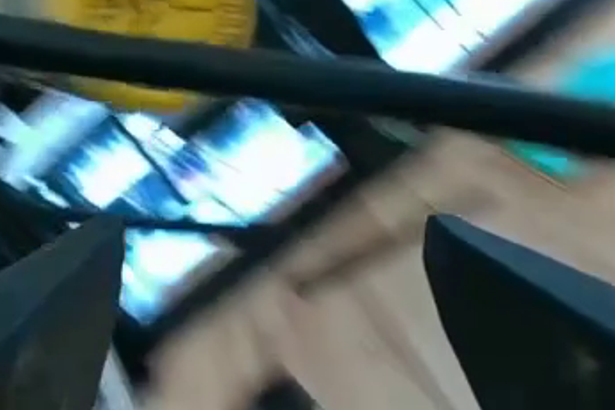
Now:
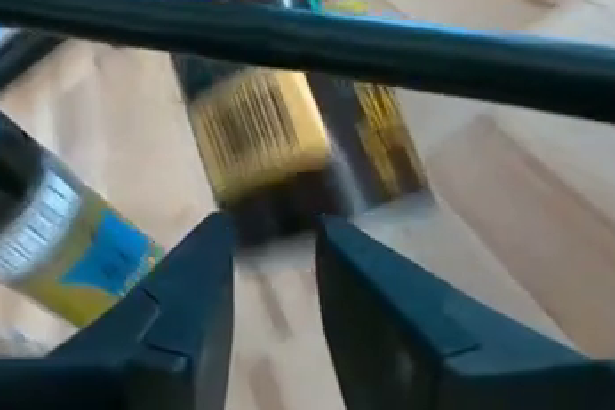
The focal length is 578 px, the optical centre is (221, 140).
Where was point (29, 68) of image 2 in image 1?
[219, 300]
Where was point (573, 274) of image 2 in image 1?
out of view
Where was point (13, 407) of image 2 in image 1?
on the gripper
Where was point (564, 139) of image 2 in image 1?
out of view
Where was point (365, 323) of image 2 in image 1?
on the gripper
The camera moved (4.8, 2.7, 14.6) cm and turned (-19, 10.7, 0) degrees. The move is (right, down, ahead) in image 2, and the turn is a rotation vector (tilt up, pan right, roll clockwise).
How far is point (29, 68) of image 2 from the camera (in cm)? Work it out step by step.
Match in image 1: (219, 300)
Lens distortion: small
Corrected for the turn = (219, 300) rotated by (19, -10.7, 0) degrees = (111, 105)
Disparity in x = 111 - 29 = 82 px
Pixels from centre = 111 - 221 = -110 px
Depth = (focal length × move right - pixels from centre × move ahead) / disparity = (578 × 4.8 - (-110) × 14.6) / 82 = (2774.4 - (-1606)) / 82 = 4380.4 / 82 = 53.4 cm
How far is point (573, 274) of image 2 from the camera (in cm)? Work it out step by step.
Match in image 1: out of view, so can't triangulate
Depth by eye ≈ 15.6 cm
